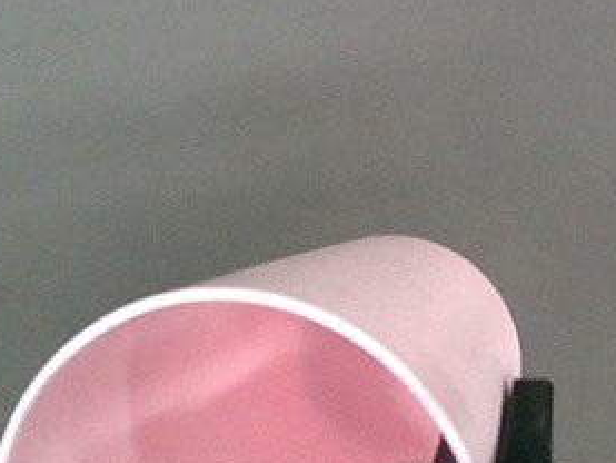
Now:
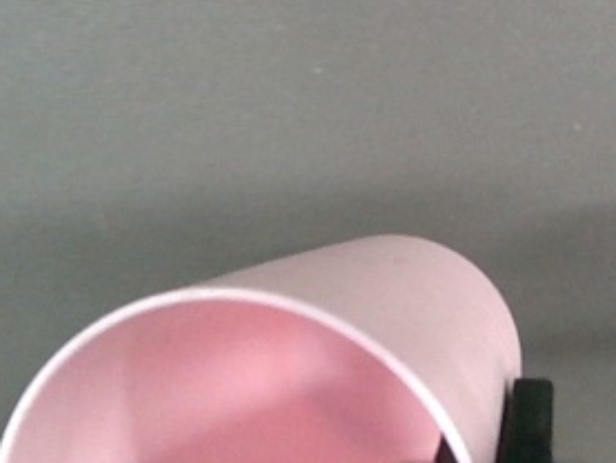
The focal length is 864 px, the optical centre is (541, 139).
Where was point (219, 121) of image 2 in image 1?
out of view
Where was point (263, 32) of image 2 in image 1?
out of view
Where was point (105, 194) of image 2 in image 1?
out of view
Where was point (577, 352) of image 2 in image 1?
out of view
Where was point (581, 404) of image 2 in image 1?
out of view
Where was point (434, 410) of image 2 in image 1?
moved
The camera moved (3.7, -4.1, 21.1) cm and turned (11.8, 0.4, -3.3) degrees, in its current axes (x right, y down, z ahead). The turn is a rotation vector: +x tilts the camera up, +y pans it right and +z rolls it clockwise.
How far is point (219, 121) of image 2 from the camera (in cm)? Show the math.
Same point in image 1: out of view, so can't triangulate
Estimated depth ≈ 25.7 cm
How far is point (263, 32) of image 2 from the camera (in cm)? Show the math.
Same point in image 1: out of view, so can't triangulate
Estimated depth ≈ 25.4 cm
